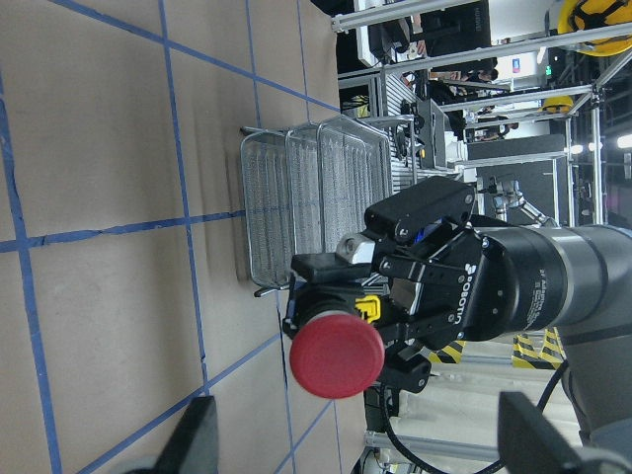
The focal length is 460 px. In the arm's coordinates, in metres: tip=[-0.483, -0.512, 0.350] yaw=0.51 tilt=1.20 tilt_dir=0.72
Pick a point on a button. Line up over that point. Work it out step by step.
Button: pixel (336, 355)
Going straight down, the gripper lands: left of the image
Error right in the image ≈ 0.049 m
Error up in the image ≈ 0.007 m
Image right, in the arm's axes = (cos(yaw), sin(yaw)) = (cos(0.51), sin(0.51)) = (0.873, 0.488)
Image up, in the arm's axes = (-sin(yaw), cos(yaw)) = (-0.488, 0.873)
Move = error right · image right + error up · image up = 0.049 · (0.873, 0.488) + 0.007 · (-0.488, 0.873) = (0.039, 0.030) m
Target = tip + move = (-0.483, -0.512) + (0.039, 0.030) = (-0.444, -0.482) m
Length of the move = √(0.039² + 0.030²) = 0.049 m
Lined up to begin with (within 0.02 m)? 0.049 ≥ 0.02, so no
